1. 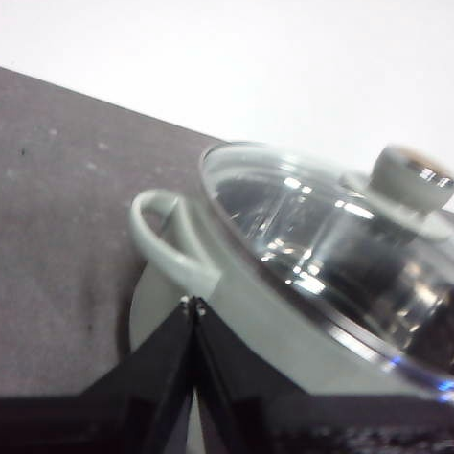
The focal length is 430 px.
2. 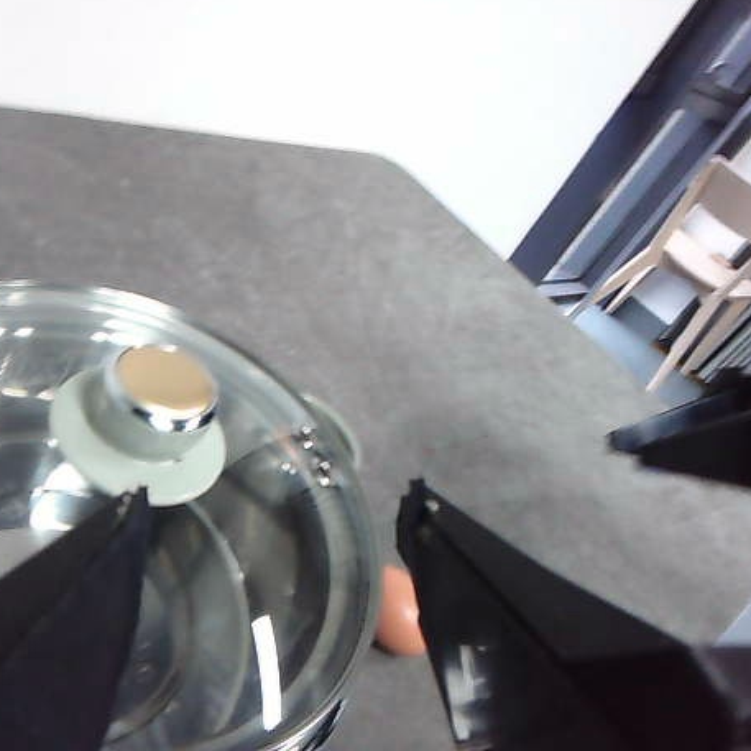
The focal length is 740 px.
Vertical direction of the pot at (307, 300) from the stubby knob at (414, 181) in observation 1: down
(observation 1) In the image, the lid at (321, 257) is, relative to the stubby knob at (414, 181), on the left.
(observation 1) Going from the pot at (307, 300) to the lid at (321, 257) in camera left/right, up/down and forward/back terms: 5.7 centimeters right, 0.4 centimeters up and 17.6 centimeters forward.
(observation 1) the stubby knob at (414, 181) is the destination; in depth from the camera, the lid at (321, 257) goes closer
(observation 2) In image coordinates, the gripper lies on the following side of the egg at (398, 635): left.
